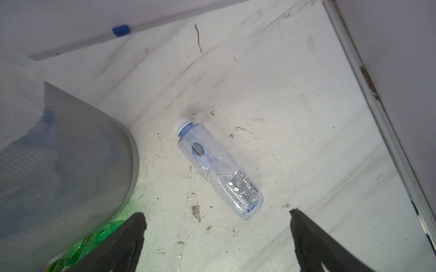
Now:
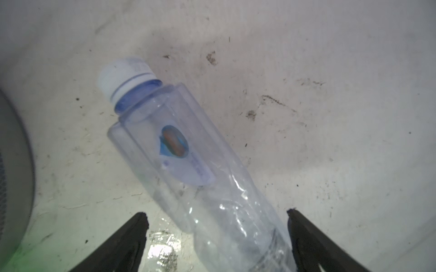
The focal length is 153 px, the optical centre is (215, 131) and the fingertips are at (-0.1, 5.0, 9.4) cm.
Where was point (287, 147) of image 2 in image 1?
[249, 149]
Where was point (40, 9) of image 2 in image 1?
[147, 101]
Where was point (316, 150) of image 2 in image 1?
[264, 150]
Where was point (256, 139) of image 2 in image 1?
[234, 146]
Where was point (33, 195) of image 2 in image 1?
[137, 176]
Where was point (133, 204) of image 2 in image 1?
[179, 179]
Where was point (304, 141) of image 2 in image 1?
[257, 146]
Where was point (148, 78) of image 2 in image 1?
[189, 122]
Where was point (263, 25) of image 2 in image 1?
[233, 98]
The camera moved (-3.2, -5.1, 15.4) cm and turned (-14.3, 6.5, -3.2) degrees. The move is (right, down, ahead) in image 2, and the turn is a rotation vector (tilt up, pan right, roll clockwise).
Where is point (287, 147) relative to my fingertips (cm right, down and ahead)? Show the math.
Same point in image 1: (249, 149)
Lens distortion: small
Corrected for the turn = (249, 149) rotated by (14.3, -6.5, 3.2) degrees = (231, 112)
Parallax in x = 231 − 287 = -56 px
Pixels from centre = 231 − 215 = 16 px
Depth = (focal length × move right − pixels from centre × move ahead) ÷ parallax = (153 × (-3.2) − 16 × 15.4) ÷ (-56) = (-489.6 − 246.4) ÷ (-56) = -736 ÷ (-56) = 13.1 cm
Right of the camera = (x − centre x) × depth ÷ focal length = (287 − 215) × 13.1 ÷ 153 = 6.2 cm
Down from the camera = (y − centre y) × depth ÷ focal length = (147 − 131) × 13.1 ÷ 153 = 1.4 cm
Offset = (right, down, depth) − fingertips = (6.2, 1.4, 13.1) − (-0.1, 5.0, 9.4) = (6.3, -3.6, 3.7) cm
If I closed now, would that point be between the fingertips? no
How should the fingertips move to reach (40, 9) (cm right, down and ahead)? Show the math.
Same point in image 1: (147, 101)
Lens distortion: small
Corrected for the turn = (147, 101) rotated by (14.3, -6.5, 3.2) degrees = (121, 50)
Parallax in x = 121 − 40 = 81 px
Pixels from centre = 121 − 215 = -94 px
Depth = (focal length × move right − pixels from centre × move ahead) ÷ parallax = (153 × (-3.2) − (-94) × 15.4) ÷ 81 = (-489.6 − (-1447.6)) ÷ 81 = 958 ÷ 81 = 11.8 cm
Right of the camera ≈ -13.5 cm
Down from the camera ≈ -8.8 cm
Offset = (right, down, depth) − fingertips = (-13.5, -8.8, 11.8) − (-0.1, 5.0, 9.4) = (-13.4, -13.8, 2.4) cm
If I closed now, would that point be between the fingertips? no
